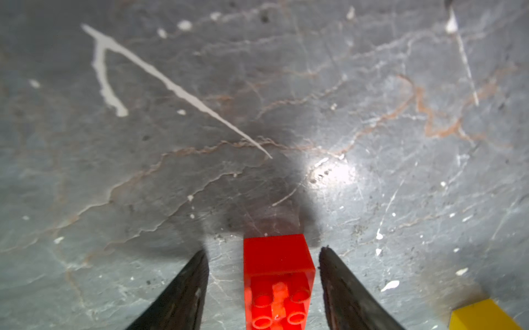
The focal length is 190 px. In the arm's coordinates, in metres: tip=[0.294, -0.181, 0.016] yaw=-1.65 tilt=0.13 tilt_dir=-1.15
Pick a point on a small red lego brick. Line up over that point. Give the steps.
Small red lego brick: at (280, 271)
Going straight down, the gripper lands at: (263, 262)
Error right in the image: about 0.005 m
Error up in the image: about 0.010 m (as if seen from straight overhead; perspective puts the point's pixel below the landing spot)
Image right, in the arm's axes = (cos(yaw), sin(yaw)) = (cos(-1.65), sin(-1.65)) = (-0.079, -0.997)
Image up, in the arm's axes = (-sin(yaw), cos(yaw)) = (0.997, -0.079)
Move = error right * image right + error up * image up = 0.005 * (-0.079, -0.997) + 0.010 * (0.997, -0.079) = (0.010, -0.006) m
Goal = tip + move = (0.294, -0.181) + (0.010, -0.006) = (0.304, -0.187) m
Length of the move = sqrt(0.010^2 + (-0.006)^2) = 0.012 m
Already lined up (within 0.02 m)? 0.012 < 0.02, so yes
